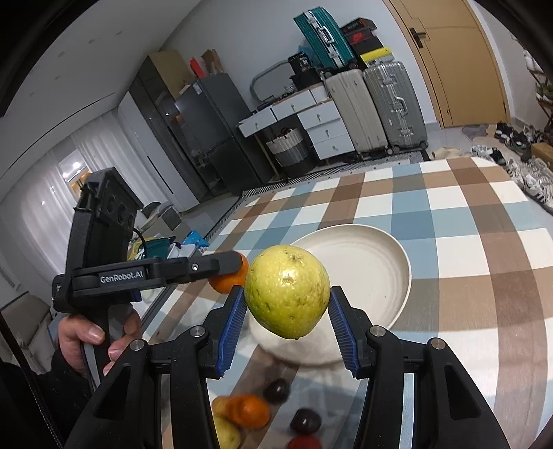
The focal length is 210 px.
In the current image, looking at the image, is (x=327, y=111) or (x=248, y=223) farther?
(x=327, y=111)

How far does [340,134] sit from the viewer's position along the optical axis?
5.186 feet

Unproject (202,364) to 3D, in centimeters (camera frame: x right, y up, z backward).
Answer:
(-3.0, -4.4, -6.2)

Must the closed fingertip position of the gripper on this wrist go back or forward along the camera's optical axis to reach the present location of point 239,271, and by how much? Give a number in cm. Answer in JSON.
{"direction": "forward", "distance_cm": 5.0}

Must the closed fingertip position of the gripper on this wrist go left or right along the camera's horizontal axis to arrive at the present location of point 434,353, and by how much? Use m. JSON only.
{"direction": "right", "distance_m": 0.053}

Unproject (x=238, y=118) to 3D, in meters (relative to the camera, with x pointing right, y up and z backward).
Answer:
(-0.519, 1.303, -1.991)

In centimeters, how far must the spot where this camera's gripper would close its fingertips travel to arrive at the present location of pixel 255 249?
29.0

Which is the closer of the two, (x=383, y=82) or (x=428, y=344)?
(x=428, y=344)

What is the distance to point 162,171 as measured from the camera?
2.858 metres

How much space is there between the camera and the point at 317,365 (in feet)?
0.599

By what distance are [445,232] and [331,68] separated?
1.687m

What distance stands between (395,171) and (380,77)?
130.9cm

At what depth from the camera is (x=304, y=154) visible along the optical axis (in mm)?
1899

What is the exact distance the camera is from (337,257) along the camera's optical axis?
11.13 inches

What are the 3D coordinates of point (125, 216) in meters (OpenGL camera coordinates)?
(-0.156, 0.022, -0.162)

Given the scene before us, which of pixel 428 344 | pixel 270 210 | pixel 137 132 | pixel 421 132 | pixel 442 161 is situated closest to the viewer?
pixel 428 344

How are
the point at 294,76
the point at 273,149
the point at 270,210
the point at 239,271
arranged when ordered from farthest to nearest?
1. the point at 273,149
2. the point at 294,76
3. the point at 270,210
4. the point at 239,271

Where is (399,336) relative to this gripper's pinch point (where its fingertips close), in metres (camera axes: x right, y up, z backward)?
(0.105, -0.055, -0.035)

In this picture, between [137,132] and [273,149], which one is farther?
[137,132]

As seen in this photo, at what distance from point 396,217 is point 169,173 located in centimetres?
337.4

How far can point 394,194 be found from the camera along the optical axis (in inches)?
13.35

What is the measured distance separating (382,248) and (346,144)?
1.655 metres

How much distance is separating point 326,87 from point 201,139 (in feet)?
4.880

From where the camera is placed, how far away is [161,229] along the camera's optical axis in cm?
129.6

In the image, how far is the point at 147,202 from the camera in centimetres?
297.3

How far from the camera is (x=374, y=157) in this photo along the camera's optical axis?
1.558m
